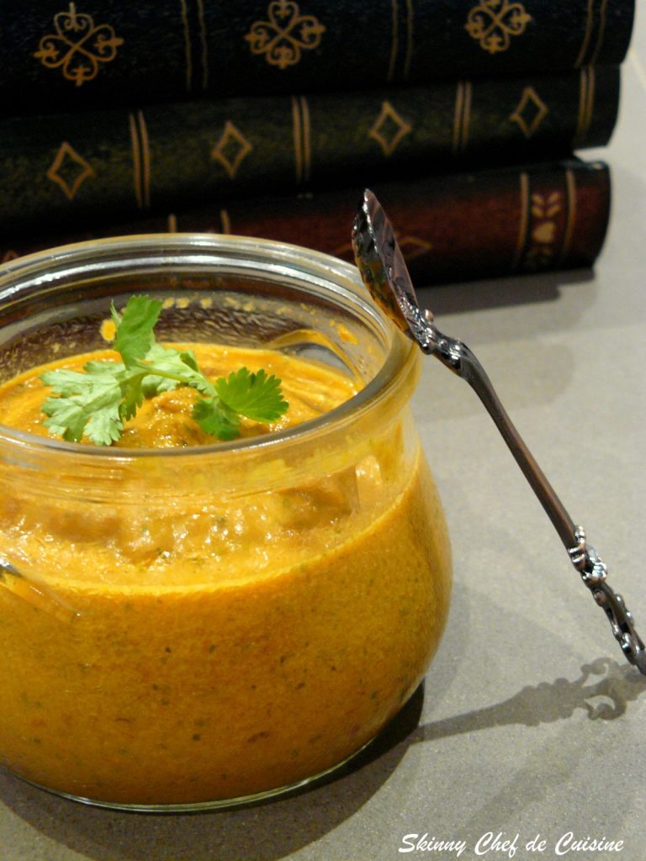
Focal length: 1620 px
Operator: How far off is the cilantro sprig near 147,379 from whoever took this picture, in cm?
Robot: Around 28.5cm.
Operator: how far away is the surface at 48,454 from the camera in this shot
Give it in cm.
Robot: Around 25.7cm.
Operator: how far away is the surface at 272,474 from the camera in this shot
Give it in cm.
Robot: Around 26.0cm.
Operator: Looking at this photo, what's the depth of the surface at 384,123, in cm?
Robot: Around 42.1cm.
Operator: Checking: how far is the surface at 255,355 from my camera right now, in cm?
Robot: Around 31.3cm.
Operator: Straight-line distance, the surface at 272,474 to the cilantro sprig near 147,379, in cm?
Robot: Around 3.7cm.
